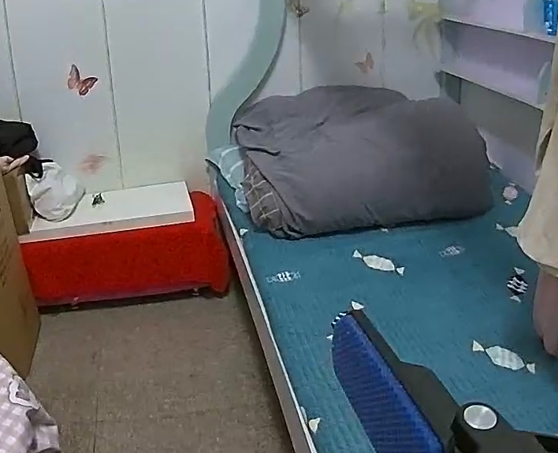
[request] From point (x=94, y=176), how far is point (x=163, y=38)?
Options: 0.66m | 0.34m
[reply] 0.66m
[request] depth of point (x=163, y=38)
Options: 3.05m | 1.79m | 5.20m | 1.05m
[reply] 1.79m
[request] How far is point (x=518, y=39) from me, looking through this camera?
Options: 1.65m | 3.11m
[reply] 1.65m
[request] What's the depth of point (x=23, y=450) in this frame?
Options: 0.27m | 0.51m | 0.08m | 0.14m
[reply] 0.51m
